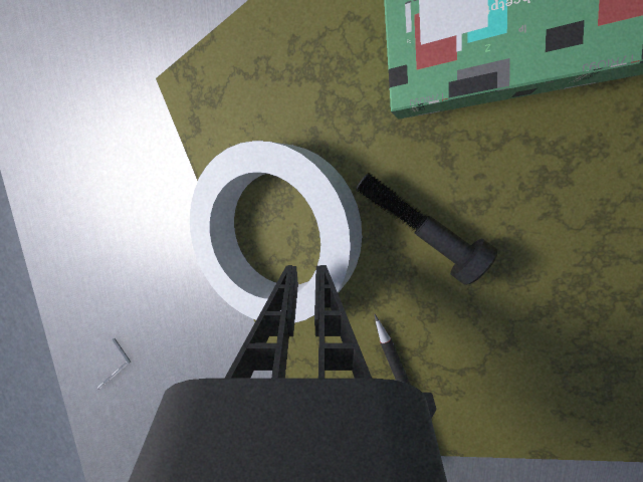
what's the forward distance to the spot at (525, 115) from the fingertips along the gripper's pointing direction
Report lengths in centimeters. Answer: 3.3 centimeters forward.
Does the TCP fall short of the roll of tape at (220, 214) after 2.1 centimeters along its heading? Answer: yes
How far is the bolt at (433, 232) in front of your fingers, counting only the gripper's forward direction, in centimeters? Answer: That'd be 0.8 centimeters.
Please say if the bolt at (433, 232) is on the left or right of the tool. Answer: Looks like right.
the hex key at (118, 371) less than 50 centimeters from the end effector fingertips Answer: yes
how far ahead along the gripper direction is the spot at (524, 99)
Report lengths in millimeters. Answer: The spot at (524, 99) is 37 millimeters ahead.
